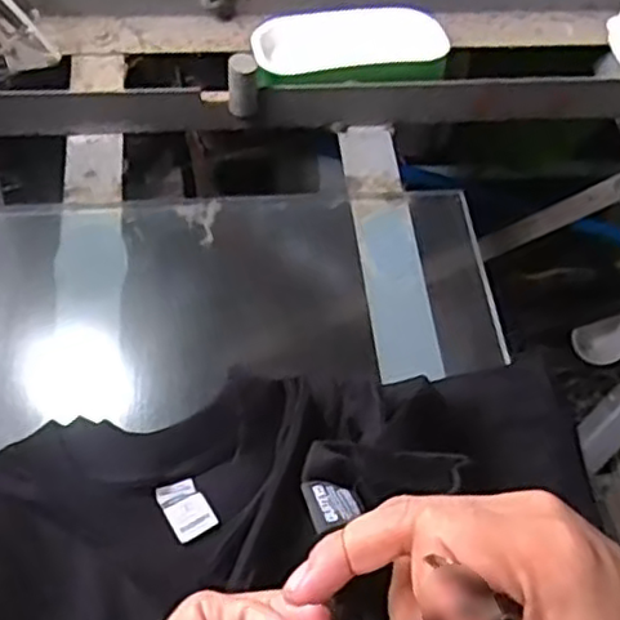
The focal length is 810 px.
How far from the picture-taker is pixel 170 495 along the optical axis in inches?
20.24

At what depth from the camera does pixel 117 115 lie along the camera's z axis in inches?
28.76

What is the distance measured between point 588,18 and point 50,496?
28.90 inches

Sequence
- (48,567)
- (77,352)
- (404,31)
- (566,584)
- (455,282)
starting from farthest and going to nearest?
(404,31)
(455,282)
(77,352)
(48,567)
(566,584)

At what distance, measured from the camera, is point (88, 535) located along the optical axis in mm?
490

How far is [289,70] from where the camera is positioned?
748mm

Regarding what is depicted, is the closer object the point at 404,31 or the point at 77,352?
the point at 77,352

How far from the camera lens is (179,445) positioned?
524 millimetres

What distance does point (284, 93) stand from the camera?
74.6 centimetres

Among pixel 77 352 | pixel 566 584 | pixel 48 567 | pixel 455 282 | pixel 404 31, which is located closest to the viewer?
pixel 566 584

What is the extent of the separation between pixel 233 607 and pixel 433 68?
58.2 cm

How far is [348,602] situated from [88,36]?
2.191ft

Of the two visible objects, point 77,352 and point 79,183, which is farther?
point 79,183

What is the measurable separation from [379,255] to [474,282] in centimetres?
8.2

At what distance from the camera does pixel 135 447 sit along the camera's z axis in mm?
523

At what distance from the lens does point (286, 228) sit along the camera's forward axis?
689mm

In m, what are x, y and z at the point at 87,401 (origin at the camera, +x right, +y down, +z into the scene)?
(-0.162, 0.067, 0.584)

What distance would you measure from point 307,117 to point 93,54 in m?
0.22

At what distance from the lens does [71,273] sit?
0.65 metres

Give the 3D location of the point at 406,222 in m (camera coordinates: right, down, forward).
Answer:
(0.083, -0.075, 0.700)

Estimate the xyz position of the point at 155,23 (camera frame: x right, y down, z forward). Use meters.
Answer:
(-0.157, -0.289, 0.822)

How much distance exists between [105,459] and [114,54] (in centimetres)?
44.6
